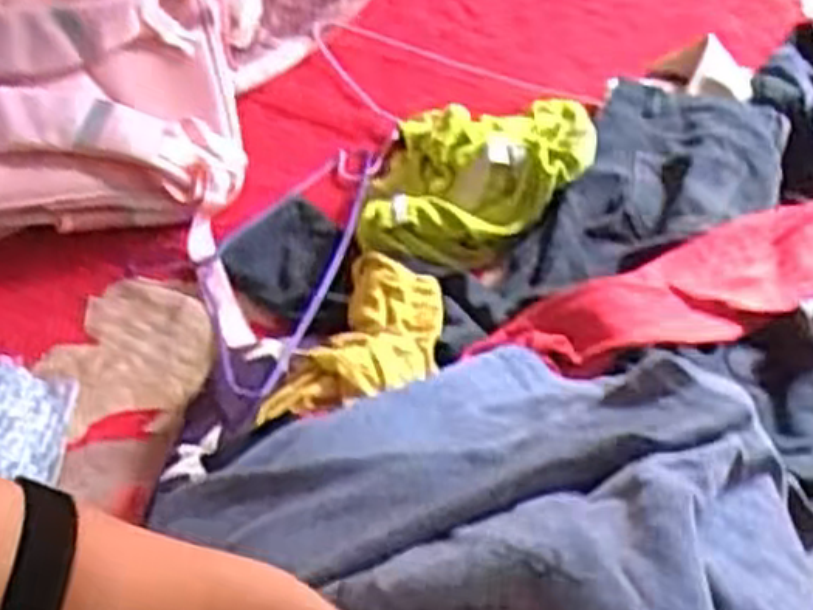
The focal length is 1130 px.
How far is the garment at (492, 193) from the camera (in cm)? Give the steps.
Opposite edges: (377, 175), (583, 174)
True size ≈ 21.5 cm
Apparent size = √((583 − 377)² + (175 − 174)²) = 206 px
Distance = focal length × true size ÷ apparent size = 1130 × 21.5 ÷ 206 = 117.9 cm
